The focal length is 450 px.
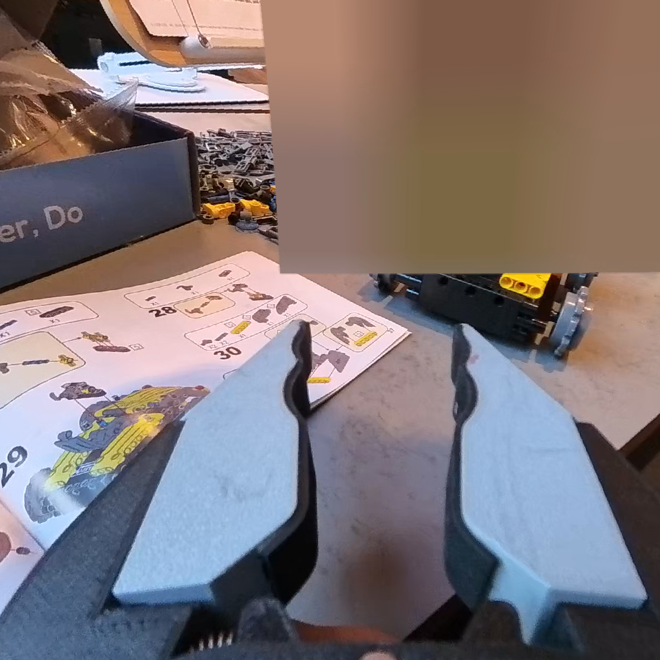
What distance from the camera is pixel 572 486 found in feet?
0.23

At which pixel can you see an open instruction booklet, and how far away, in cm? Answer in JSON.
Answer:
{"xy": [81, 384], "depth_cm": 17.8}

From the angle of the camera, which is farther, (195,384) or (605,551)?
(195,384)

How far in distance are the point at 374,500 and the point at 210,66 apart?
543mm

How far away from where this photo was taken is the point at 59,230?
260 millimetres

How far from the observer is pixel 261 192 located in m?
0.37

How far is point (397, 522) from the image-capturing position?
0.505 feet

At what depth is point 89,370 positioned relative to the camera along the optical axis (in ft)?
0.61

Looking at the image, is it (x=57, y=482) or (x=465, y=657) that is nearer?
(x=465, y=657)

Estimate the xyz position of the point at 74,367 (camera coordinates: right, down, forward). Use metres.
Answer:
(-0.097, 0.016, 0.186)

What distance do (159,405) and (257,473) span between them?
105 mm

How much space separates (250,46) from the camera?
22.32 inches

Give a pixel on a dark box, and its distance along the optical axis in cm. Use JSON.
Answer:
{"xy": [23, 228], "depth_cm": 24.4}

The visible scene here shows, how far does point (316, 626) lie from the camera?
4.90 inches

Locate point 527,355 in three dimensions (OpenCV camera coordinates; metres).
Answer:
(0.114, 0.016, 0.244)

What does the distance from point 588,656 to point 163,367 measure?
0.18 metres

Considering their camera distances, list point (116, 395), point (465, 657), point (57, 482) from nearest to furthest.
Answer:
1. point (465, 657)
2. point (57, 482)
3. point (116, 395)

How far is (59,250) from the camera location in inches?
10.45

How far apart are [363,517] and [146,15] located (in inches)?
20.43
